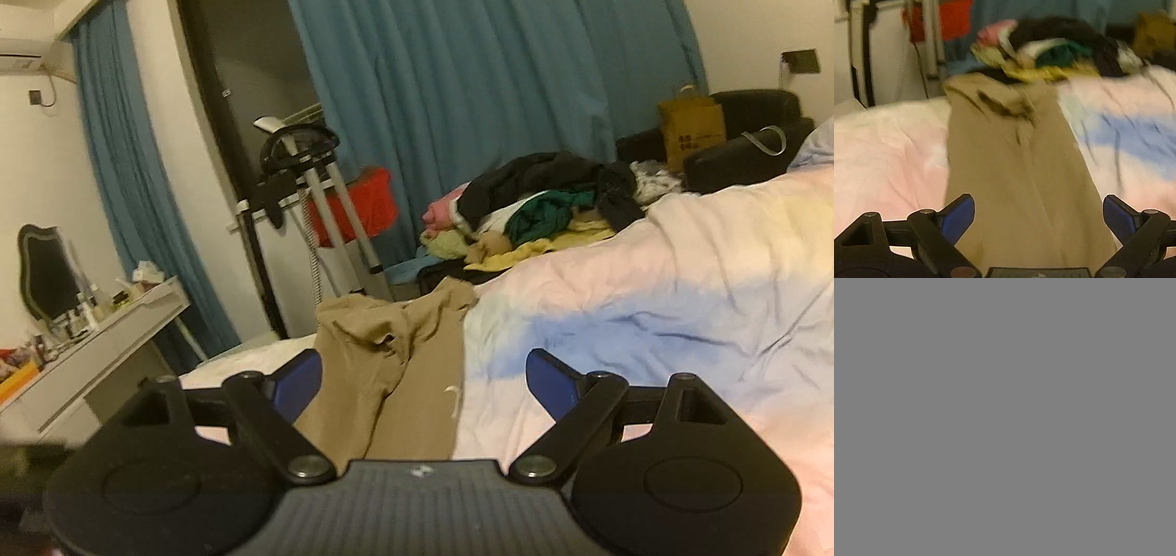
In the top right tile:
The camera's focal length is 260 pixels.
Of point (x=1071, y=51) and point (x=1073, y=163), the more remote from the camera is point (x=1071, y=51).
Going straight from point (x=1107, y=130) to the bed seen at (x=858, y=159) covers 47.4 centimeters.
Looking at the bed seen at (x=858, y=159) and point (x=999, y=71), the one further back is point (x=999, y=71).
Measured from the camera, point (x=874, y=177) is 37.7 centimeters away.
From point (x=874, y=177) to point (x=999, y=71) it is 94.2 centimeters.
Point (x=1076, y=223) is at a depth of 30.2 centimeters.
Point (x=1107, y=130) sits 47.6 centimeters from the camera.
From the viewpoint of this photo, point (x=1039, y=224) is 30.4 centimeters away.
